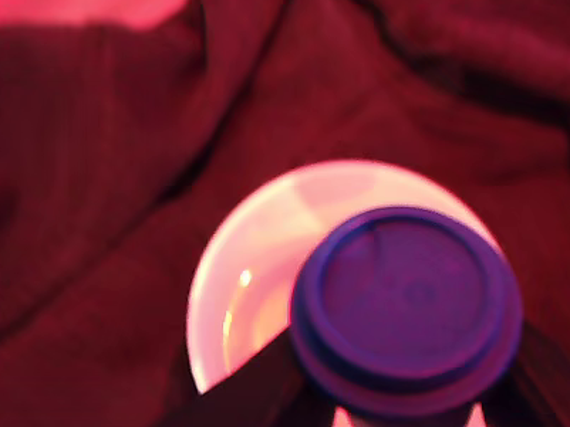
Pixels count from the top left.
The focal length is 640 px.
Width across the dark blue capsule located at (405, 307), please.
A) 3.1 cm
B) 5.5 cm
A

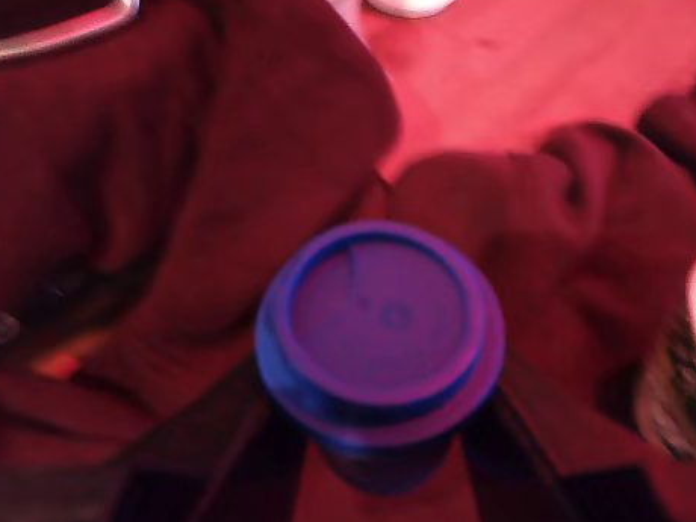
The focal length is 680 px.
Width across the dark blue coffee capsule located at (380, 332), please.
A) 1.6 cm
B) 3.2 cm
B

